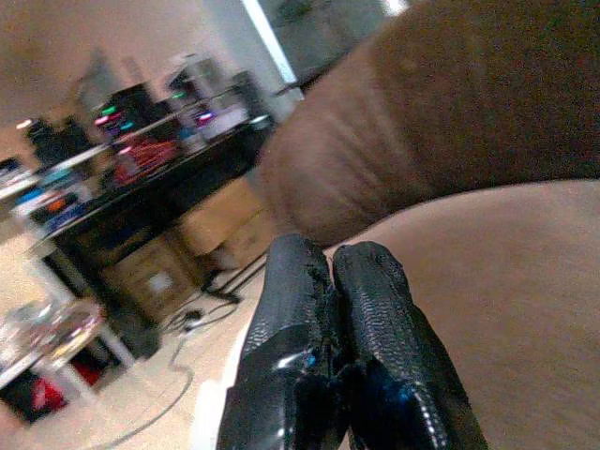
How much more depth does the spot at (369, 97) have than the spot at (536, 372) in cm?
44.8
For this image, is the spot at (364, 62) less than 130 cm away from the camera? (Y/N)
Y
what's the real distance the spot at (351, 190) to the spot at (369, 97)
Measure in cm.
18.4
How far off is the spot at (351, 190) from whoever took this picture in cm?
74.7
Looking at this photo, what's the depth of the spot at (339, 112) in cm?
75.5
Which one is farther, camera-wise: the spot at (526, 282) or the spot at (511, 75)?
spot at (511, 75)
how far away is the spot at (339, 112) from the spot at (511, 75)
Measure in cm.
30.3
